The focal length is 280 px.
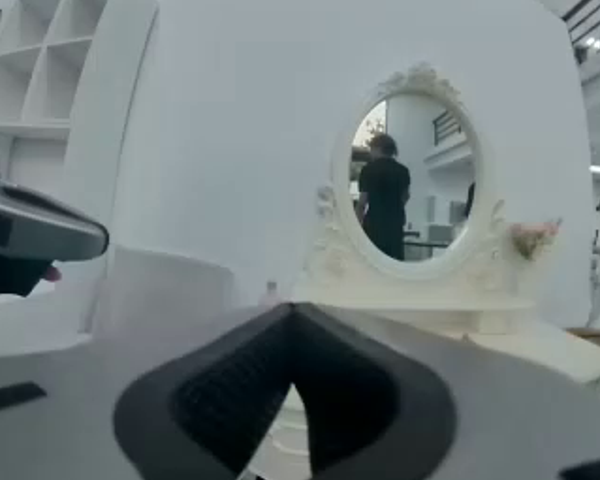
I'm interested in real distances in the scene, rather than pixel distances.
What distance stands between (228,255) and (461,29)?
4.005 feet

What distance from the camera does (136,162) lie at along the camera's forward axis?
0.943 meters

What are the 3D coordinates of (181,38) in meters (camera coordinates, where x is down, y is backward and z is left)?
(-0.766, -0.877, 0.479)

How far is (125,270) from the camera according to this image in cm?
93.6

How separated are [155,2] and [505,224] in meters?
1.616

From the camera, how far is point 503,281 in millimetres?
878

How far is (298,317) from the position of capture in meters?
0.112

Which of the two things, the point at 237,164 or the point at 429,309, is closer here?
the point at 429,309

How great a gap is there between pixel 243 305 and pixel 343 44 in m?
0.981

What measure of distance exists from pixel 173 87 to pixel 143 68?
0.180 m

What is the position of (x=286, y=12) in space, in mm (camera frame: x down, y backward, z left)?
(-844, -841, 51)

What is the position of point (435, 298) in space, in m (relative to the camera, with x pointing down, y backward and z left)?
(0.195, -0.863, -0.418)

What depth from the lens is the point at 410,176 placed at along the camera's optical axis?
0.901 meters

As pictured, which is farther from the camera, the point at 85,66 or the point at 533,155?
the point at 533,155

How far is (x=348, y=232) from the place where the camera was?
877mm

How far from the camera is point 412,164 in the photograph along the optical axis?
2.943ft

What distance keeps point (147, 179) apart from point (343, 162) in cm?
70.1

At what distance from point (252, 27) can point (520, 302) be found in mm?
1350

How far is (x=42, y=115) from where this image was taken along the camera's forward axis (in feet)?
2.424

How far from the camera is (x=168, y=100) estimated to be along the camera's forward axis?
91.0 cm

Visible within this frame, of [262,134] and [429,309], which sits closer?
[429,309]
